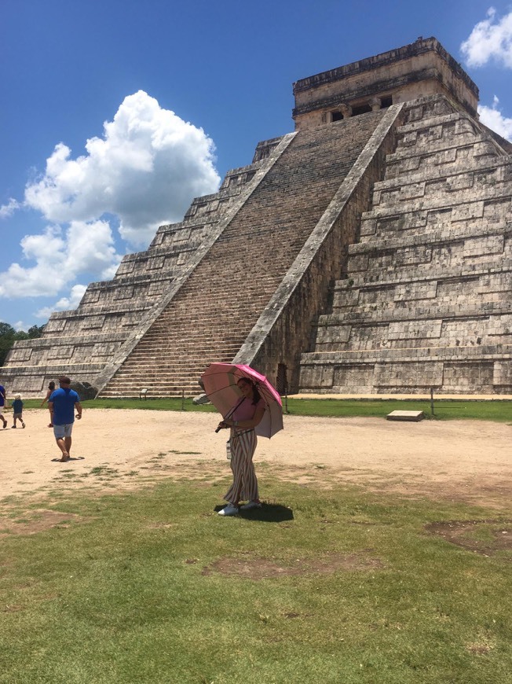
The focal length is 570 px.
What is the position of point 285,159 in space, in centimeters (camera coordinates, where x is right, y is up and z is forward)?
(156, 970, 3005)

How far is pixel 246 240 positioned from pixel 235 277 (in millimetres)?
2654

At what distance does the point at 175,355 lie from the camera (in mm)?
20734

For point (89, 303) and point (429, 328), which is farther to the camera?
point (89, 303)

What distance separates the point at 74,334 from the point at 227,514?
25.0m

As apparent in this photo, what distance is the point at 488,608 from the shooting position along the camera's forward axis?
3.36 m

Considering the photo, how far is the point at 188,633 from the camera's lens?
10.2 feet

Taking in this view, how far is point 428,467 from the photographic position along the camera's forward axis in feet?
26.4

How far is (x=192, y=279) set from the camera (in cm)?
2450

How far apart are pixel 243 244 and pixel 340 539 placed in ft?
68.9

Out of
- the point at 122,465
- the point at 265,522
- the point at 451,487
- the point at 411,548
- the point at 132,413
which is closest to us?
the point at 411,548

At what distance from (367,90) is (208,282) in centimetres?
1605

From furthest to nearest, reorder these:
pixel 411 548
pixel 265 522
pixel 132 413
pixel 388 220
pixel 388 220
pixel 132 413
pixel 265 522
pixel 411 548

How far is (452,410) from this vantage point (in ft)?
45.9

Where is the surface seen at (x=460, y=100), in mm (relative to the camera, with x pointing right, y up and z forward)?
(11581, 13671, 32031)

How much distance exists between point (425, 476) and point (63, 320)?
25.9m

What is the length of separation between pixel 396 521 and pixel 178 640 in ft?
9.32

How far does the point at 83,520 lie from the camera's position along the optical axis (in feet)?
17.9

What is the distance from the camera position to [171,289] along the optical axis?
24.6 m

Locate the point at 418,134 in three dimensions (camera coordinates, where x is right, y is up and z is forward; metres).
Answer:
(7.51, 9.54, 26.09)

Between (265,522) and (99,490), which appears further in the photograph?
(99,490)

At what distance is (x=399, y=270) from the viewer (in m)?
20.4

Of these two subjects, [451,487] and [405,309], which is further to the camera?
[405,309]
